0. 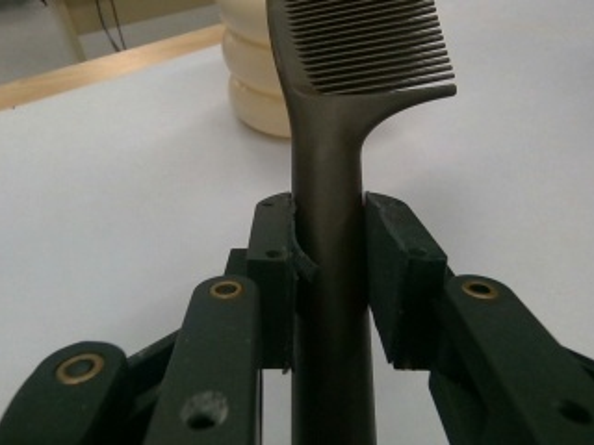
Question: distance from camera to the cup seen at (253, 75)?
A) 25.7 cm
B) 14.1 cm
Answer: A)

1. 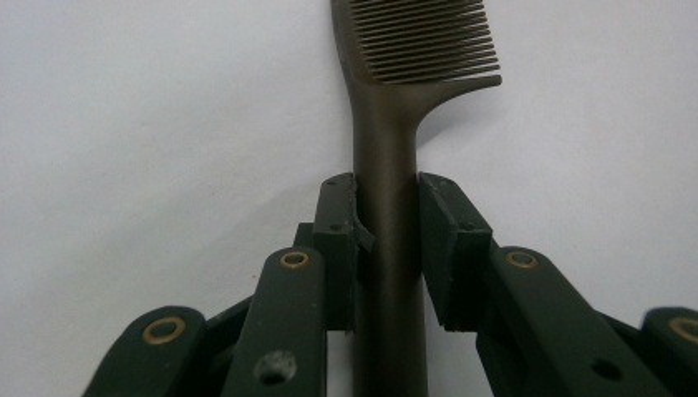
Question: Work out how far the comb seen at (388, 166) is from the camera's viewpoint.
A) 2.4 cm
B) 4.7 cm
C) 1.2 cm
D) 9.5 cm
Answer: D)

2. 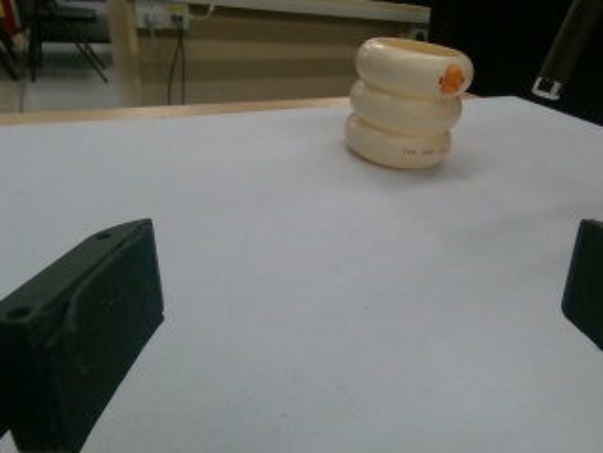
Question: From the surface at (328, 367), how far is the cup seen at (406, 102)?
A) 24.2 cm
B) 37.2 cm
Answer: A)

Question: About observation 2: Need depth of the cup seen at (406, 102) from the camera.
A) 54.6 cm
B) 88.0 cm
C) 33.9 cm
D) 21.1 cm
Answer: C)

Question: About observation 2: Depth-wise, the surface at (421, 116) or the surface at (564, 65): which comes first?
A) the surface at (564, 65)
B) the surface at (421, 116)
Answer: A)

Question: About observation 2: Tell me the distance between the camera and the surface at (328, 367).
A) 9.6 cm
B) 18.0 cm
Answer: B)

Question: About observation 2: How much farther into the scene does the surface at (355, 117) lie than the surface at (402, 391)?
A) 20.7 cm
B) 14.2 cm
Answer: A)

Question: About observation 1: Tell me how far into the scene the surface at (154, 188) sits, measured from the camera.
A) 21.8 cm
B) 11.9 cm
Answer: B)

